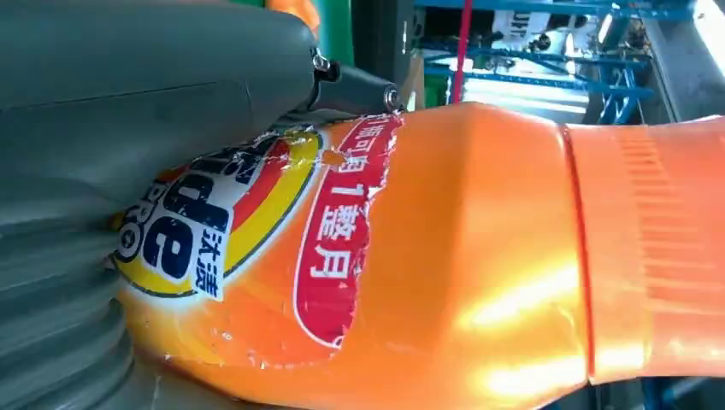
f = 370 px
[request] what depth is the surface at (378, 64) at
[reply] 835 millimetres from the camera.
